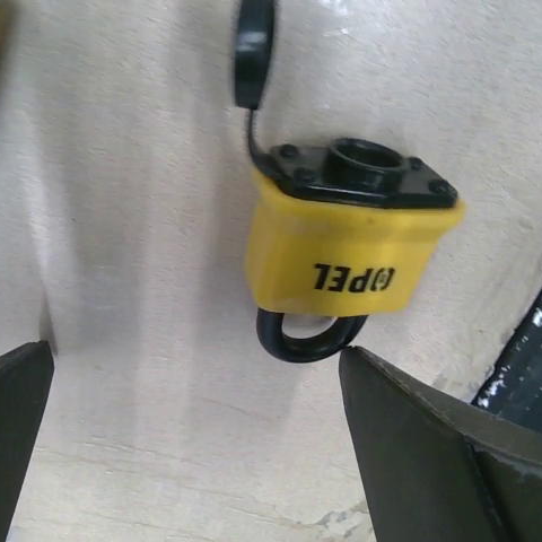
**Suppose the yellow padlock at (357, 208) gets bumped leftward in the photo. Does that move it toward the centre?**
yes

**A puck slides from the yellow padlock horizontally toward the right border of the image. Will it go over the image's central vertical line?**
no

